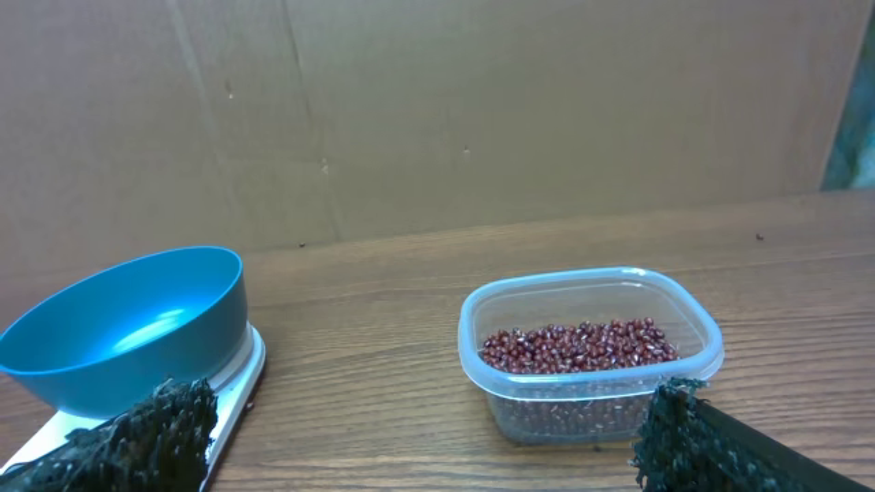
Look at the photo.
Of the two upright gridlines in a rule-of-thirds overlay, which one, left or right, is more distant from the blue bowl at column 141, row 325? right
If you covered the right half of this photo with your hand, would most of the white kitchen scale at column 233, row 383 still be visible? yes
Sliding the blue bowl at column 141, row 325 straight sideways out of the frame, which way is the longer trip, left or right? right
